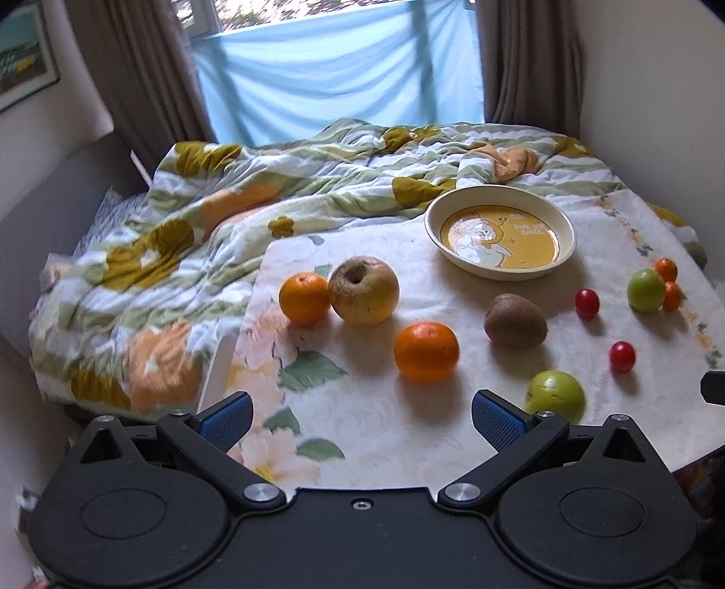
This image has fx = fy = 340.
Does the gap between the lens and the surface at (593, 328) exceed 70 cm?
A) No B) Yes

A) No

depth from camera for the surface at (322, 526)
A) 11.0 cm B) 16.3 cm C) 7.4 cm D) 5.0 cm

D) 5.0 cm

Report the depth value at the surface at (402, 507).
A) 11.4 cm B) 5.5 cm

B) 5.5 cm

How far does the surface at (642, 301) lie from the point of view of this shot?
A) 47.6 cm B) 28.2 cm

B) 28.2 cm

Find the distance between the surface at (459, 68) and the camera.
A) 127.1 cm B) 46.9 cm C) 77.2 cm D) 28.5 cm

A) 127.1 cm

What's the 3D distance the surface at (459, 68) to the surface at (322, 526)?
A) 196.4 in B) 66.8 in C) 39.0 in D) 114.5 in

B) 66.8 in

